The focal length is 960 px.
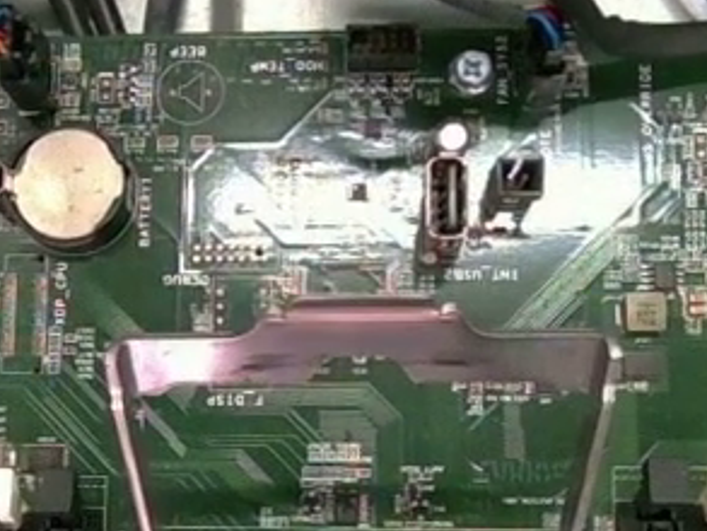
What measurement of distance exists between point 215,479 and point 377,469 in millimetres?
28

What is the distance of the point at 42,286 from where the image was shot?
16.9 centimetres

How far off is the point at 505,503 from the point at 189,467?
0.179 feet

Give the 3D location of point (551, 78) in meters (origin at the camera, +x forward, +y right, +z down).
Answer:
(0.168, 0.033, -0.031)

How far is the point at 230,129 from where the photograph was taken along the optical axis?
0.577 ft

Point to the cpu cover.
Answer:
[365, 348]

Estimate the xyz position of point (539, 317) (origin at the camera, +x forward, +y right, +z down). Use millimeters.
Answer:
(168, 32, 9)

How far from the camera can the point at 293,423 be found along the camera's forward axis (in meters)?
0.163

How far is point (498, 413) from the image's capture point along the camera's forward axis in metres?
0.163

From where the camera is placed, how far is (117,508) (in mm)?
159

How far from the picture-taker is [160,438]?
6.39 inches

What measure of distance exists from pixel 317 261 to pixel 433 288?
2.1 centimetres

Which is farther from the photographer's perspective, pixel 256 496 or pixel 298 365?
pixel 256 496

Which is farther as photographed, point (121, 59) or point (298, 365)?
point (121, 59)

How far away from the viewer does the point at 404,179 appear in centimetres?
17.4

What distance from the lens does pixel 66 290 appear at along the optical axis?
0.168 meters

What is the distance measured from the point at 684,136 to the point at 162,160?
0.303 ft

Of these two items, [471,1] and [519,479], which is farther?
[471,1]
